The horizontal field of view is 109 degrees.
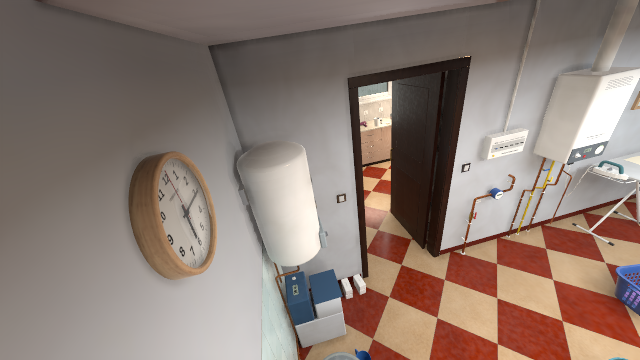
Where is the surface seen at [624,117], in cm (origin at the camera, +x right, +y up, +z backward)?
(311.1, 63.9, -233.6)

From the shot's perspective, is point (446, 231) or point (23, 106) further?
point (446, 231)

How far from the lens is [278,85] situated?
59.49 inches

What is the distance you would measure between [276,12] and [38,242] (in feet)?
2.44

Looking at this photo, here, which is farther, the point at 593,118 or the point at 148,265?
the point at 593,118

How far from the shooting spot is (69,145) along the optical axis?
328 millimetres

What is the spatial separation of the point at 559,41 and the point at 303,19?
218.6 centimetres

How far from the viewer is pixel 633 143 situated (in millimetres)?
2553

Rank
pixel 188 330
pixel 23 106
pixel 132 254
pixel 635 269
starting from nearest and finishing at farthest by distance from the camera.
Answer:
pixel 23 106, pixel 132 254, pixel 188 330, pixel 635 269

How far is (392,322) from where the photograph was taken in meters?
2.15

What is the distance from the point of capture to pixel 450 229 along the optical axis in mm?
2552

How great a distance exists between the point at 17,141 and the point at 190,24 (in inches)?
22.36

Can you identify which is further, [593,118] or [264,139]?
[593,118]

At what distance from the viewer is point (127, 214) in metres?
0.41

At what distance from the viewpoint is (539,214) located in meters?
2.78

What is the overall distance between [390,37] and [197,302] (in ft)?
5.76

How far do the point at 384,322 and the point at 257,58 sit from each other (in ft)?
8.00

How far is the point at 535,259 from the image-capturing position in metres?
2.50

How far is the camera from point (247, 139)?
5.340 ft

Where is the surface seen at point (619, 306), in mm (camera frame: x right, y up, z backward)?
(2621, -1107, -2001)

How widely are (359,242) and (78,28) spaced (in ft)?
7.53

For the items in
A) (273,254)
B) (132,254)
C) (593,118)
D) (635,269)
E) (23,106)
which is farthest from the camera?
(635,269)

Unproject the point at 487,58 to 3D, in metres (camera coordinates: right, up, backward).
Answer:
(1.271, 0.922, -1.735)
